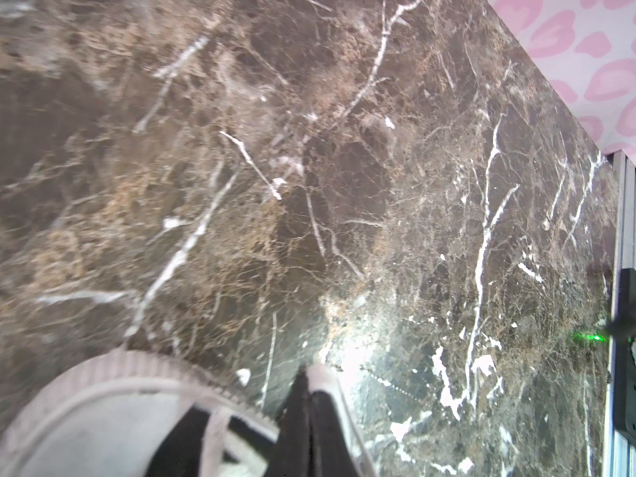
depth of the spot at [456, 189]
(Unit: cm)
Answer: 26.2
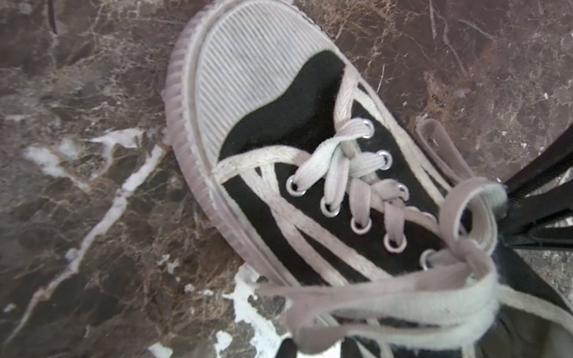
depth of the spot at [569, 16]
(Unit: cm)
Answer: 25.1
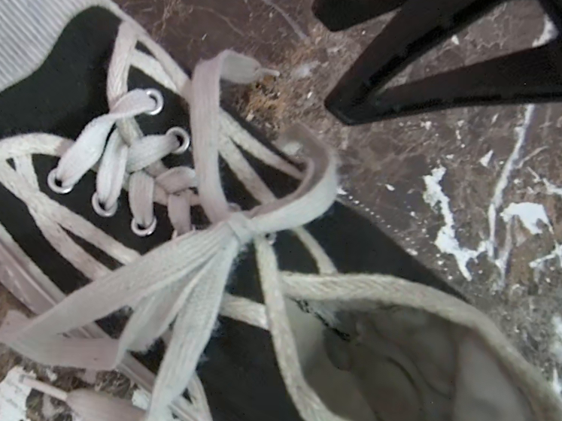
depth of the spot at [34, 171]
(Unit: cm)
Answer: 14.7
